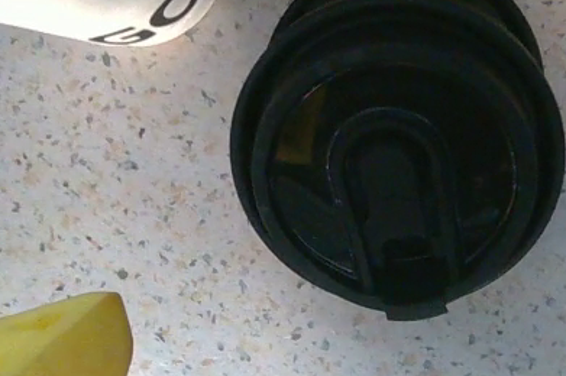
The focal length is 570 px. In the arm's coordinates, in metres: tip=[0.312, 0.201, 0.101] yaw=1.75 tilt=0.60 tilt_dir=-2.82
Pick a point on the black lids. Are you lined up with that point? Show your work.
Black lids: at (395, 135)
Going straight down, the gripper lands at: (388, 276)
Error right in the image ≈ 0.003 m
Error up in the image ≈ 0.035 m
Image right, in the arm's axes = (cos(yaw), sin(yaw)) = (cos(1.75), sin(1.75)) = (-0.178, 0.984)
Image up, in the arm's axes = (-sin(yaw), cos(yaw)) = (-0.984, -0.178)
Move = error right × image right + error up × image up = 0.003 × (-0.178, 0.984) + 0.035 × (-0.984, -0.178) = (-0.035, -0.003) m
Goal = tip + move = (0.312, 0.201) + (-0.035, -0.003) = (0.277, 0.198) m
Length of the move = √((-0.035)² + (-0.003)²) = 0.035 m
Lined up (within 0.02 m)? 0.035 ≥ 0.02, so no
